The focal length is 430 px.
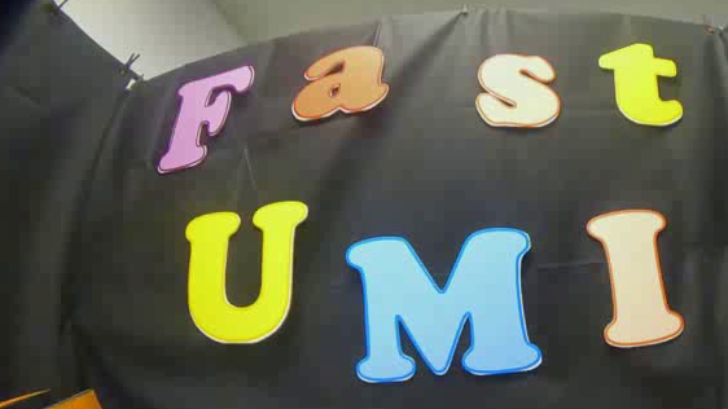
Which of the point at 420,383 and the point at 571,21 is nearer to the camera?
the point at 420,383

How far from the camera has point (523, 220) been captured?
76.1 centimetres

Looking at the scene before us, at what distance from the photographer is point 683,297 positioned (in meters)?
0.598

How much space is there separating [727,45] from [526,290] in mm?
891

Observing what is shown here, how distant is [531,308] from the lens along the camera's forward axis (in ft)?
2.292

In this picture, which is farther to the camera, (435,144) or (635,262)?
(435,144)

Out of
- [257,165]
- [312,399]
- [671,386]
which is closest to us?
[671,386]

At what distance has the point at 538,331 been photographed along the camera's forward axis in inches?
26.76

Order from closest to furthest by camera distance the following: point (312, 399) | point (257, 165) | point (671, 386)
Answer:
point (671, 386)
point (312, 399)
point (257, 165)

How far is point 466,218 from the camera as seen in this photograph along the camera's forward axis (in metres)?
0.796

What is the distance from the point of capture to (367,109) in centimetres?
94.2

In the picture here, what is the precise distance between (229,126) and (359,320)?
2.170 ft

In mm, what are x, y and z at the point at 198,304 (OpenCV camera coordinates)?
(-412, 227, 904)

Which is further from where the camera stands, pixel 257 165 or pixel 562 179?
pixel 257 165

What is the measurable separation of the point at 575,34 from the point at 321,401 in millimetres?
1134

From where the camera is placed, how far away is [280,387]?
79.5 centimetres

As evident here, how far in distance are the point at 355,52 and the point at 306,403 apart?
0.915 m

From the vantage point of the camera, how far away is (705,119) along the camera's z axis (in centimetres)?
69.6

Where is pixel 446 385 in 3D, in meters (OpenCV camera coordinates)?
(0.135, 0.381, 0.699)

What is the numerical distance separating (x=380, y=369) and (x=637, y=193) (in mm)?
663

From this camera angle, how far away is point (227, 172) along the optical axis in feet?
3.277

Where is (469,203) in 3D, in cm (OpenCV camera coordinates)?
(20.9, -0.2, 80.5)

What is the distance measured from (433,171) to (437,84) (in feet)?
0.827
